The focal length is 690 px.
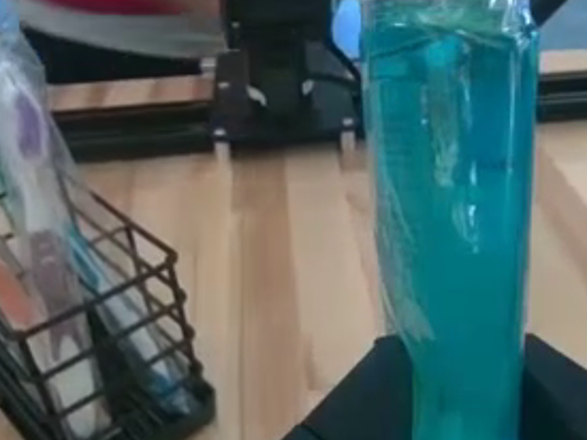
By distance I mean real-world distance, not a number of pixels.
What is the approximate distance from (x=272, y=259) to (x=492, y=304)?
394 millimetres

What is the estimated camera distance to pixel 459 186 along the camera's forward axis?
81 millimetres

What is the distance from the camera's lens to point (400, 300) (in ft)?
0.286

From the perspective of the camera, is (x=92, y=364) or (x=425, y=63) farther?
(x=92, y=364)

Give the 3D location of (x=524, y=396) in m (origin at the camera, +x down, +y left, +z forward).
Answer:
(0.023, -0.030, 0.085)

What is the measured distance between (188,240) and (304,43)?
7.82 inches

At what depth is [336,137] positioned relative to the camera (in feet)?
1.986

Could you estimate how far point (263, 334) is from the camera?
1.351 feet

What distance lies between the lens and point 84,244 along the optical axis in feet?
0.958

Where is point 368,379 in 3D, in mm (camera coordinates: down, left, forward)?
(20, -10, 87)

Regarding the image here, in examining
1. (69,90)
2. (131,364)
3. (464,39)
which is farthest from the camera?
(69,90)

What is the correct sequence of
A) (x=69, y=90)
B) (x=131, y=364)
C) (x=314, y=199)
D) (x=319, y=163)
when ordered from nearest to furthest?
(x=131, y=364) < (x=314, y=199) < (x=319, y=163) < (x=69, y=90)

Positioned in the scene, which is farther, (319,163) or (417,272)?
(319,163)

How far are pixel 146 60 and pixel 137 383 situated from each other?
52.0 cm

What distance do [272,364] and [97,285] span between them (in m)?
0.126

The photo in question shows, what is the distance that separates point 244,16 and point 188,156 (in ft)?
0.442

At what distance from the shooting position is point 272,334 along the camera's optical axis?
41.1 centimetres

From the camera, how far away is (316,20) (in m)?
0.564

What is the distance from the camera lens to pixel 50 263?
0.277 meters

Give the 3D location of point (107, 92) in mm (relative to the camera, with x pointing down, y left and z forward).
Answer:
(-129, 185, 745)

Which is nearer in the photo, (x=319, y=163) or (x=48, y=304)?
(x=48, y=304)

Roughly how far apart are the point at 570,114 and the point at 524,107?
23.16 inches

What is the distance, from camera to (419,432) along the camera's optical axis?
3.44 inches
